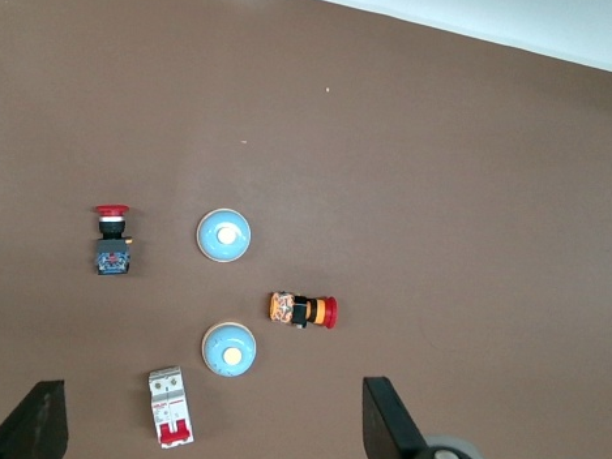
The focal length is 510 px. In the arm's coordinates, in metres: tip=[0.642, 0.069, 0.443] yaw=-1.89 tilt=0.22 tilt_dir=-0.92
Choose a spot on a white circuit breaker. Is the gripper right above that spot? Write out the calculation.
White circuit breaker: pixel (170, 410)
Spot straight below the gripper: (188, 278)
Offset right in the picture ~ -0.021 m
Offset up in the picture ~ -0.133 m
Picture right, in the arm's axes = (cos(yaw), sin(yaw)) = (cos(-1.89), sin(-1.89)) = (-0.314, -0.949)
Picture up, in the arm's axes = (-sin(yaw), cos(yaw)) = (0.949, -0.314)
Move = offset right * picture right + offset up * picture up = -0.021 * (-0.314, -0.949) + (-0.133) * (0.949, -0.314) = (-0.120, 0.062) m
Target = tip + move = (0.642, 0.069) + (-0.120, 0.062) = (0.522, 0.131) m
Length of the move = sqrt((-0.120)**2 + 0.062**2) = 0.135 m
Lined up (within 0.02 m)? 0.135 >= 0.02, so no
